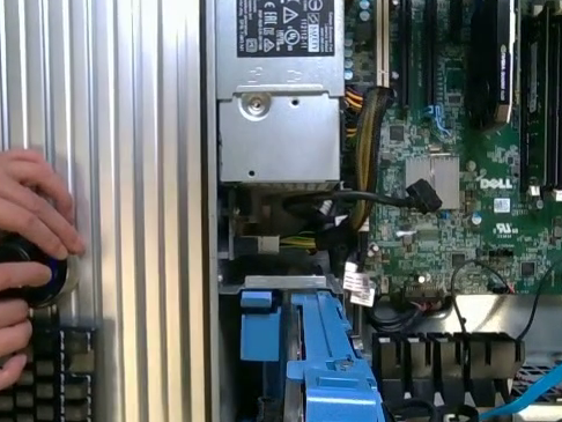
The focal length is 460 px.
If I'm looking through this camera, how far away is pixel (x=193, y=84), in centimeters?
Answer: About 41.6 cm.
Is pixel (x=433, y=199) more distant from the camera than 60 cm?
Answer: No.
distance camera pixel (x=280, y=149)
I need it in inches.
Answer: About 9.5 in.
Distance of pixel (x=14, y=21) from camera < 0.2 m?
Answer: No.
